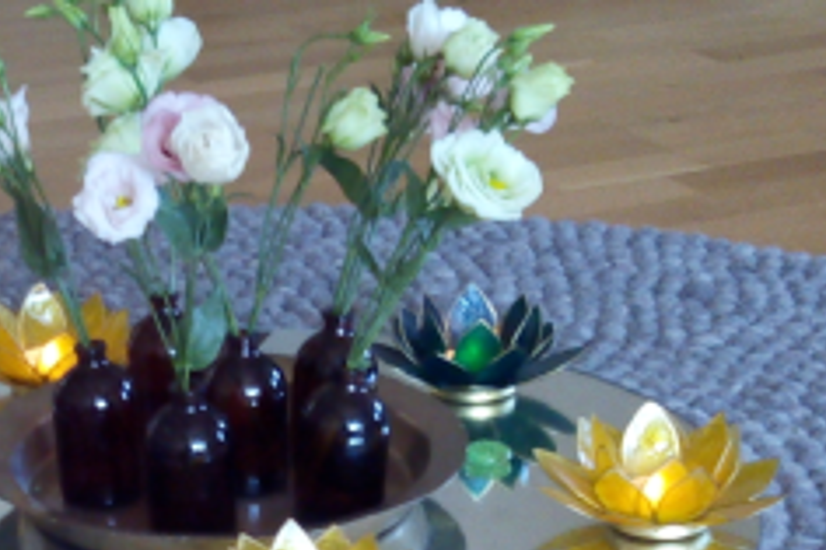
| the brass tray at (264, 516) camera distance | 1.67 m |
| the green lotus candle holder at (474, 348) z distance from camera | 1.84 m |
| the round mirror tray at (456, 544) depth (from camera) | 1.67 m |
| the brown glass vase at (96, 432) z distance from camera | 1.66 m |
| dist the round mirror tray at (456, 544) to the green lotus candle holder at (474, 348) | 0.21 m |
